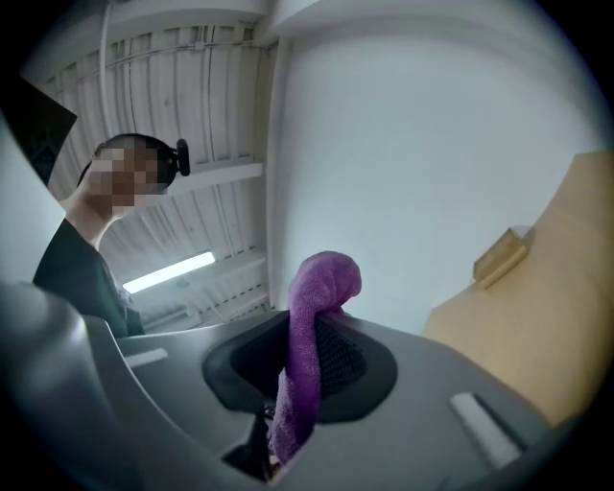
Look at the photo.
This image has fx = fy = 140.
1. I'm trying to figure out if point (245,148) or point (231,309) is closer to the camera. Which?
Point (245,148), by the look of it.
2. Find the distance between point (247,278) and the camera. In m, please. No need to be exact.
Its depth is about 2.6 m.
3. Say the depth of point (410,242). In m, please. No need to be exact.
About 0.6 m.
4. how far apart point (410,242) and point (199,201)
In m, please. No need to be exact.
Around 1.9 m, point to point.
